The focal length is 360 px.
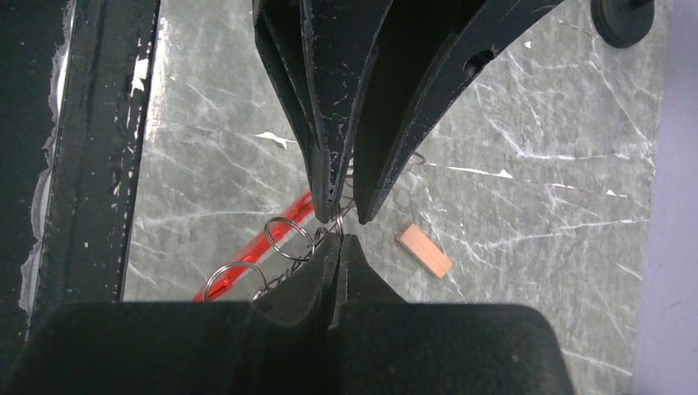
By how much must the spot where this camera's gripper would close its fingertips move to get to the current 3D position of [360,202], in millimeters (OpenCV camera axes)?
(8, -16, 2)

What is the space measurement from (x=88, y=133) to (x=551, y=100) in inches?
21.45

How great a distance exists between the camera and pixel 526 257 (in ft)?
1.579

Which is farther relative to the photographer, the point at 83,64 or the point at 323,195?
the point at 83,64

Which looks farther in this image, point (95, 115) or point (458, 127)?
point (458, 127)

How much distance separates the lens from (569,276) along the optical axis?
0.507 meters

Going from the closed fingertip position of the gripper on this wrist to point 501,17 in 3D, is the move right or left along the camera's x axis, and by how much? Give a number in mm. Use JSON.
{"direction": "right", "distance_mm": 41}

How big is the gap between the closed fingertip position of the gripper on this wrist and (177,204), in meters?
0.260

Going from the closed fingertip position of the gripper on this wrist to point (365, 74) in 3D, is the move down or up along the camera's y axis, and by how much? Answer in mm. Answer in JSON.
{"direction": "up", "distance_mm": 51}

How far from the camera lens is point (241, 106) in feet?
1.192

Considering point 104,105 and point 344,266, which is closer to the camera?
point 344,266

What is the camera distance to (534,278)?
0.487 metres

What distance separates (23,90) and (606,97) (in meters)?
0.691

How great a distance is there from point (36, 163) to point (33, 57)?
9.1 centimetres

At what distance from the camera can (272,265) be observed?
0.376m

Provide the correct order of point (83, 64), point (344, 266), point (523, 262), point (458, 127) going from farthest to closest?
1. point (523, 262)
2. point (458, 127)
3. point (83, 64)
4. point (344, 266)

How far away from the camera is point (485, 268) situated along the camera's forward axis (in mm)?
461

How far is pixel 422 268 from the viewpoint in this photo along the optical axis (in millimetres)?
433

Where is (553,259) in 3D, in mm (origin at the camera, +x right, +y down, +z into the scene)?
(277, 89, 497)

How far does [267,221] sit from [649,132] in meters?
0.590

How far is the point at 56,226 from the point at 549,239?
0.566 metres

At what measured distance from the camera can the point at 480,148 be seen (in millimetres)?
454

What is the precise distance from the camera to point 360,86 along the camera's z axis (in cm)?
9.7

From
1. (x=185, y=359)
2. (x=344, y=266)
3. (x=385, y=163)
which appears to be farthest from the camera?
(x=385, y=163)

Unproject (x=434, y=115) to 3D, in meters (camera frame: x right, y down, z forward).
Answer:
(0.025, -0.026, 0.114)

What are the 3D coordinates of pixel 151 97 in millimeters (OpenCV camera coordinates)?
(-194, -94, 338)

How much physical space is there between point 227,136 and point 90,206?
138 mm
